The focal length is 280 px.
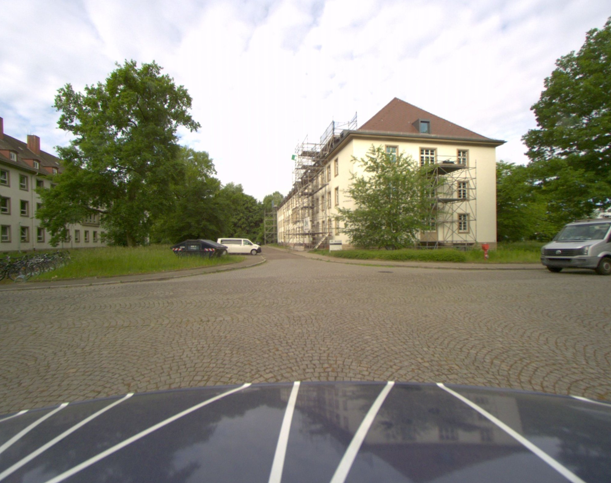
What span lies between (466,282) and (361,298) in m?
5.44

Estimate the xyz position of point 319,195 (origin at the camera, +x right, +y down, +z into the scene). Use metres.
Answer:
(1.97, -6.87, 41.47)

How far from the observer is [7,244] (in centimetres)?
3345

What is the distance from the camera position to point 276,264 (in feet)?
63.9

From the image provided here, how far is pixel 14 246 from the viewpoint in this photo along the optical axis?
34.6 metres

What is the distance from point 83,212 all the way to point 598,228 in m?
38.2

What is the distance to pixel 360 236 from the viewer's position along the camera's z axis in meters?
23.5

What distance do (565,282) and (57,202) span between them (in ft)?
123

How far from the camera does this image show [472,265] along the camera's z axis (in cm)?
1689

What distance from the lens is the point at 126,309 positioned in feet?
22.1

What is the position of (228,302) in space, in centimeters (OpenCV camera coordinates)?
(-208, 163, 741)

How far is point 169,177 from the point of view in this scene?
102 feet

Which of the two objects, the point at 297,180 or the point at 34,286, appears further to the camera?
the point at 297,180

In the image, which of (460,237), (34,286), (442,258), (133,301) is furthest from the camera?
(460,237)

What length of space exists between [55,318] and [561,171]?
32246 millimetres

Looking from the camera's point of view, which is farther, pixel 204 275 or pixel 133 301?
pixel 204 275

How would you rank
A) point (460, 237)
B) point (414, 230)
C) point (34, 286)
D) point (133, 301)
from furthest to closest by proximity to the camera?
point (460, 237), point (414, 230), point (34, 286), point (133, 301)

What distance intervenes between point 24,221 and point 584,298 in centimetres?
5370

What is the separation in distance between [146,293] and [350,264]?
13577mm

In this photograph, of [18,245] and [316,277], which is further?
[18,245]

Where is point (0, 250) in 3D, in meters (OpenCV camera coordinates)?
(-36.81, 1.13, 32.41)

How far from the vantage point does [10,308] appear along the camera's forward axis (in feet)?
23.5

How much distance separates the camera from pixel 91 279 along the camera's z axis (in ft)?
40.3
